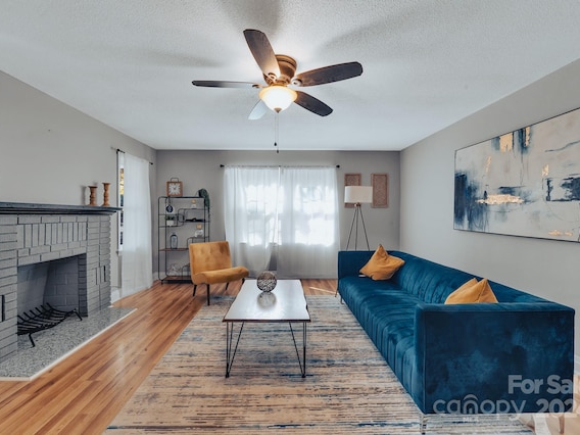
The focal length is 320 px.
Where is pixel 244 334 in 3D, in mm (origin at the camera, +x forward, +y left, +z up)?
(3228, 455, -1168)

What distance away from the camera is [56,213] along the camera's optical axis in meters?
3.10

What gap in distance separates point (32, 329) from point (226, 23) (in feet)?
10.3

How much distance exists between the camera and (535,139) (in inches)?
109

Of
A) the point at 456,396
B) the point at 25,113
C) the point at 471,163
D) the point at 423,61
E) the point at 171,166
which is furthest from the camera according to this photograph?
the point at 171,166

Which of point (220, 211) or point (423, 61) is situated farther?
point (220, 211)

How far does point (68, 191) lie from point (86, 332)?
5.07 feet

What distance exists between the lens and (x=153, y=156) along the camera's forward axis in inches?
227

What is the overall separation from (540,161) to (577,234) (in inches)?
26.6

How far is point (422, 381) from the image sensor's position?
1.74 m

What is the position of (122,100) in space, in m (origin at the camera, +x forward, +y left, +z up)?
(3.33, 1.74, 1.21)

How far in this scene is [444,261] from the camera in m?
4.39

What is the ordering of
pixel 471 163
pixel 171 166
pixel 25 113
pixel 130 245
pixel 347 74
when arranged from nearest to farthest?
pixel 347 74 → pixel 25 113 → pixel 471 163 → pixel 130 245 → pixel 171 166

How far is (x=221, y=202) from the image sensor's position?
595cm

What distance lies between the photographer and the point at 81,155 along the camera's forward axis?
3775 mm

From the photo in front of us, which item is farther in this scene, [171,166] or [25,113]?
[171,166]

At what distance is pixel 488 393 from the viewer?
5.73 ft

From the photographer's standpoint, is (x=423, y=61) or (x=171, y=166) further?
(x=171, y=166)

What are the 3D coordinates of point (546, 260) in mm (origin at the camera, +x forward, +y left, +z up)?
(2677, -2107, -357)

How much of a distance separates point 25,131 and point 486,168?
454 cm

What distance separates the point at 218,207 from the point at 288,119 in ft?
8.34

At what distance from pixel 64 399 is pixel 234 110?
2.96 m

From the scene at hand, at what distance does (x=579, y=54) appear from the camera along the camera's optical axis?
2.33 metres
